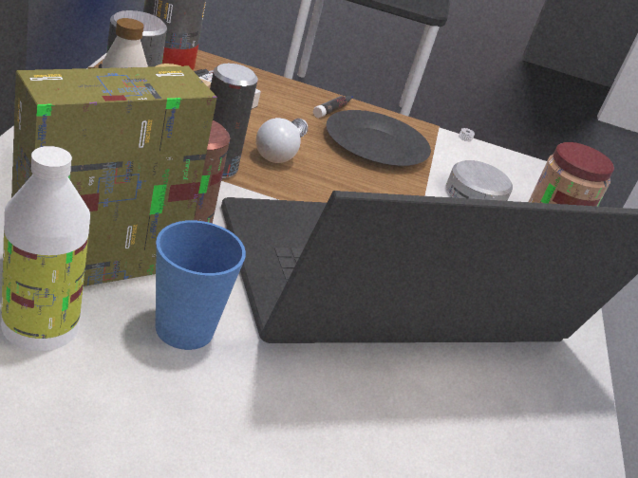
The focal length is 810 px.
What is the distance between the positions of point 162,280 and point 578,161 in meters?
0.573

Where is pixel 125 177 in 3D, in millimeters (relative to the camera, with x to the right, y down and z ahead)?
(-175, -55, 729)

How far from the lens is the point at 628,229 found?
0.729 meters

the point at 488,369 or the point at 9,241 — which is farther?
the point at 488,369

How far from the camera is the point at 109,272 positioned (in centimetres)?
78.8

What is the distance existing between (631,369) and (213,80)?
2.103 ft

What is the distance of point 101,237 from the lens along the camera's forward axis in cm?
75.5

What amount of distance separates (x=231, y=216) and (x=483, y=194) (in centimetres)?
35.4

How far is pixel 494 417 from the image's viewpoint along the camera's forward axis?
77.6cm

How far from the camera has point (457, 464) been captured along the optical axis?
71.6 centimetres

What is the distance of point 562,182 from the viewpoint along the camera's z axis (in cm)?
102.5

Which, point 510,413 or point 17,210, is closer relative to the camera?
point 17,210

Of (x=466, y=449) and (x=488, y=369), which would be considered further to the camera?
(x=488, y=369)

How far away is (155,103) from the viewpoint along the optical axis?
0.698 meters

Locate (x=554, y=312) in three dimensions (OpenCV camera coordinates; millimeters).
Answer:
(241, 75, 838)

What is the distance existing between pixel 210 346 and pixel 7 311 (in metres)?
0.184

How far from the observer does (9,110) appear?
1.380 metres
